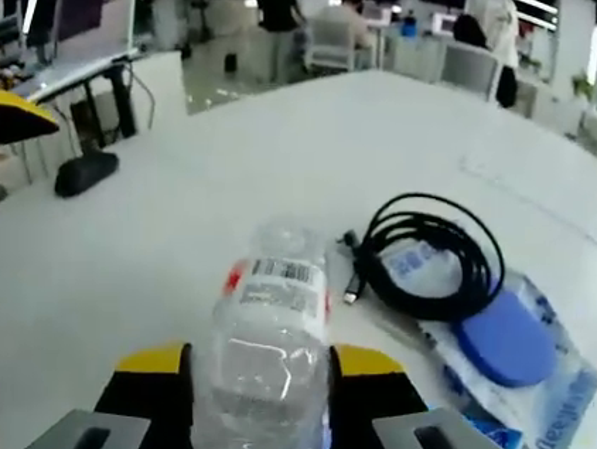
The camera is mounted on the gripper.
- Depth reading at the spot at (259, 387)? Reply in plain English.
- I'd say 0.094 m.
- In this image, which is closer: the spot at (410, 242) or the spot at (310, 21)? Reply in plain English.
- Pretty sure it's the spot at (410, 242).
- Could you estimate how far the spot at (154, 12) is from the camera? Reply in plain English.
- Approximately 3.567 m.
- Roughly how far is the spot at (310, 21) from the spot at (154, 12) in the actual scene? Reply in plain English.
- That's roughly 3.031 m.
